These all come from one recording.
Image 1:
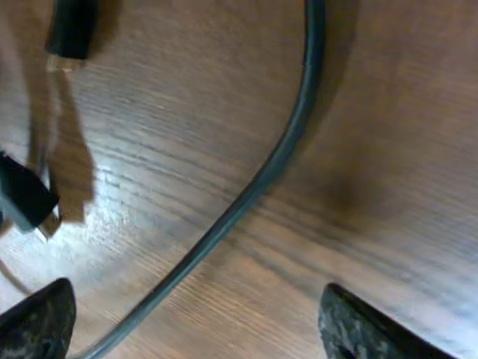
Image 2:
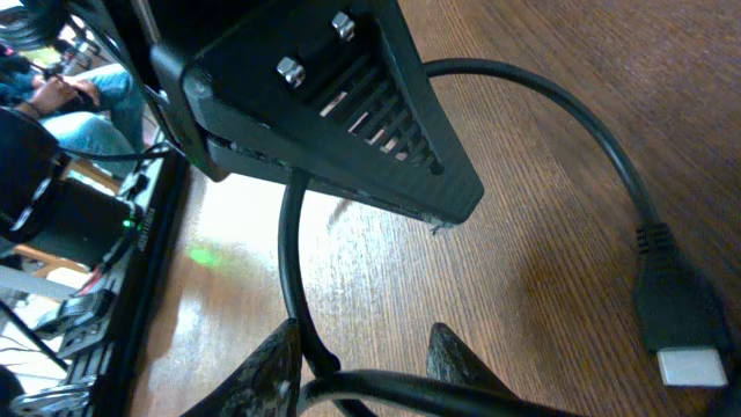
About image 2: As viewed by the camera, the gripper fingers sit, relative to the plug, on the left.
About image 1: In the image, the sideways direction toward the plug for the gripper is left.
